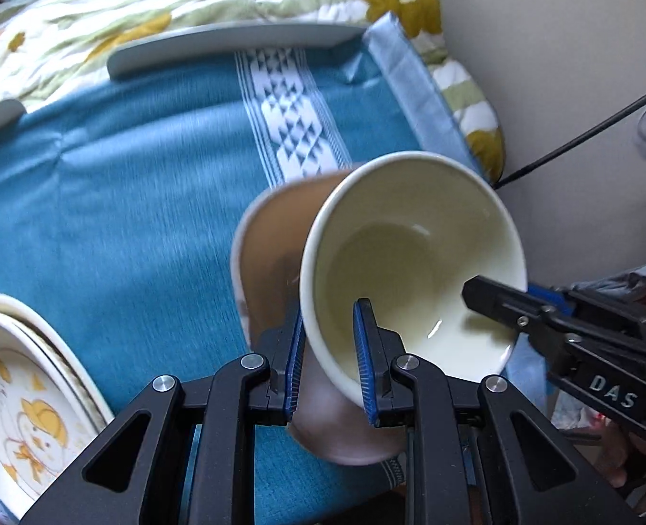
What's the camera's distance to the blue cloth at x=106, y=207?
Roughly 0.159m.

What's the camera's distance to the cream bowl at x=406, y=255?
Roughly 0.151m.

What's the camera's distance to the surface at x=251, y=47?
Roughly 0.228m.

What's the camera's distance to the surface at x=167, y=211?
Roughly 0.173m.

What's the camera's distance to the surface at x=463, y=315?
Roughly 0.146m.

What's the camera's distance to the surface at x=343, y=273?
Roughly 0.144m.

